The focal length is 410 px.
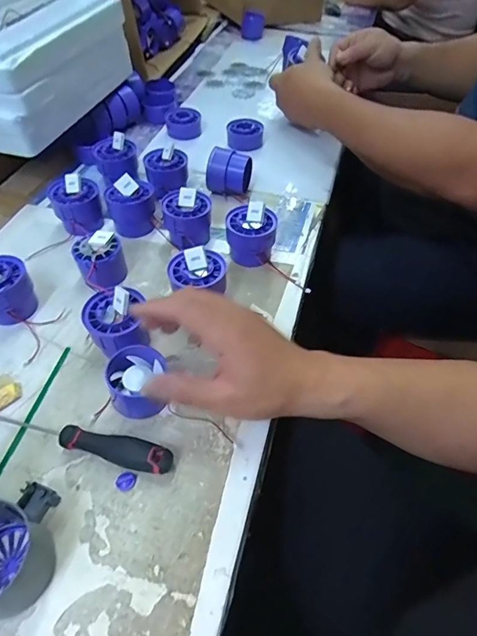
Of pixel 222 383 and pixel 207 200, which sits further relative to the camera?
pixel 207 200

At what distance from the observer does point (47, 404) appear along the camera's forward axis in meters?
0.361

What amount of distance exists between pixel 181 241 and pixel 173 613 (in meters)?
0.348

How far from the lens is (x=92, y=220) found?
0.502m

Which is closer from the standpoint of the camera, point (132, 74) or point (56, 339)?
point (56, 339)

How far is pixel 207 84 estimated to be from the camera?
0.787 metres

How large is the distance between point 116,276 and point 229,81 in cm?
55.1

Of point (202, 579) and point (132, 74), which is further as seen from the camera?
point (132, 74)

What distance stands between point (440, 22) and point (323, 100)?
110.1 centimetres

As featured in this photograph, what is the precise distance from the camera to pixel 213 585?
27.6cm

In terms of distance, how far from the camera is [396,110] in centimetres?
50.3

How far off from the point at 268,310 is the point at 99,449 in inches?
8.08

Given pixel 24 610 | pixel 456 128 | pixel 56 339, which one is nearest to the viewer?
pixel 24 610

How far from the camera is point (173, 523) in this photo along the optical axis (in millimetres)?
299

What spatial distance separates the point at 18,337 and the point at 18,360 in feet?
0.095

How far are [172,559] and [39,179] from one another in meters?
0.530

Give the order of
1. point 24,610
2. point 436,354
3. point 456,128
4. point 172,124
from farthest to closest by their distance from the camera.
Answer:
1. point 436,354
2. point 172,124
3. point 456,128
4. point 24,610

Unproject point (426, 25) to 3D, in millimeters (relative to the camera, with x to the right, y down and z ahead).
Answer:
(589, -918, 1283)

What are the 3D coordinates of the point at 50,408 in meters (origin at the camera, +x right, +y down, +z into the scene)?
(-0.163, 0.078, 0.359)

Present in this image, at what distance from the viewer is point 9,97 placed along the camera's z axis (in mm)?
458

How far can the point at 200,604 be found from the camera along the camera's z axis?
0.269 meters

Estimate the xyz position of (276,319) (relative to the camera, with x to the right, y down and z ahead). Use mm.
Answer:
(38, 1, 419)

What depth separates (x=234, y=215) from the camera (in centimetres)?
45.6
